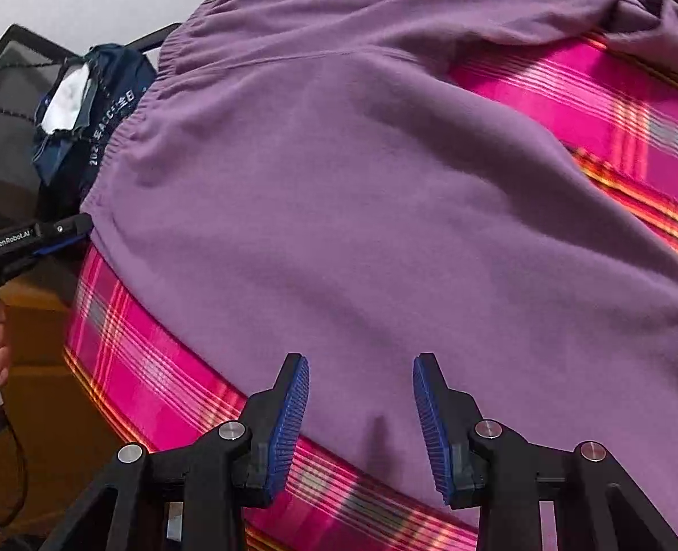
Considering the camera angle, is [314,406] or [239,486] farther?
[314,406]

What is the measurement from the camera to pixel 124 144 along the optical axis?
0.262 metres

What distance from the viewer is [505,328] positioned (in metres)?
0.154

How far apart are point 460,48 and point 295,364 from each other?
0.196m

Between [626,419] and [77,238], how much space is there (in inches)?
16.96

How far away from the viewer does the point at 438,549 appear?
148 mm

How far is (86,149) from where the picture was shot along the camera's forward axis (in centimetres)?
55.1

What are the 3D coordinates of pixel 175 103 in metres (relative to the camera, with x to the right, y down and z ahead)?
(-0.136, -0.139, 0.241)

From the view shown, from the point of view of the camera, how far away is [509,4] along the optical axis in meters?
0.156

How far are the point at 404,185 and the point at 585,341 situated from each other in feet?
0.406

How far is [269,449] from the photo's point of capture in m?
0.076

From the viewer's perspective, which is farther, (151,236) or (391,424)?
(151,236)

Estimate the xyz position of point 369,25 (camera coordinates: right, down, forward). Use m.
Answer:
(0.017, -0.160, 0.184)

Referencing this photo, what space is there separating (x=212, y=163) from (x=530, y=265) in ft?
0.675

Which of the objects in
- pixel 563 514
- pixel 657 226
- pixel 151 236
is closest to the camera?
pixel 563 514

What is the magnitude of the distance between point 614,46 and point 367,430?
280 mm

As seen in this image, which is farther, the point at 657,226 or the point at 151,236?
the point at 151,236

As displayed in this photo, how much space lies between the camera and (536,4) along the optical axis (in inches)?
5.89

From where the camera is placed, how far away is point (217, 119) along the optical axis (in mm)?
221

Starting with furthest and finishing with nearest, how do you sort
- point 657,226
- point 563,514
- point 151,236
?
point 151,236
point 657,226
point 563,514

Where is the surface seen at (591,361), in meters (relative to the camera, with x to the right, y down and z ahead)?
(0.123, 0.043, 0.137)

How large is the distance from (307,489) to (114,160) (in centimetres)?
30.9

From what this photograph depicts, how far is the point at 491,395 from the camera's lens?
15.2 cm
